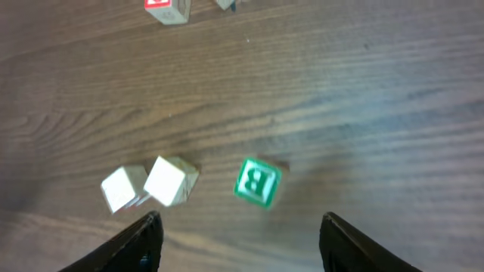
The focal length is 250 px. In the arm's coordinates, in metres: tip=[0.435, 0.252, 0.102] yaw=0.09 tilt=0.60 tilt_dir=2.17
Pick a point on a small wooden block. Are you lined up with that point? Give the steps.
Small wooden block: at (122, 186)
Where the gripper would land if it went straight down: (276, 194)
Gap right in the image ≈ -0.138 m
Gap up in the image ≈ -0.001 m
Image right, in the arm's axes = (cos(yaw), sin(yaw)) = (cos(0.09), sin(0.09)) = (0.996, 0.090)
Image up, in the arm's axes = (-sin(yaw), cos(yaw)) = (-0.090, 0.996)
Move = gap right × image right + gap up × image up = -0.138 × (0.996, 0.090) + (-0.001) × (-0.090, 0.996) = (-0.137, -0.013) m
Goal = tip + move = (0.435, 0.252) + (-0.137, -0.013) = (0.298, 0.239) m
Distance to move = √((-0.137)² + (-0.013)²) = 0.138 m
Lined up (within 0.02 m)? 0.138 ≥ 0.02, so no
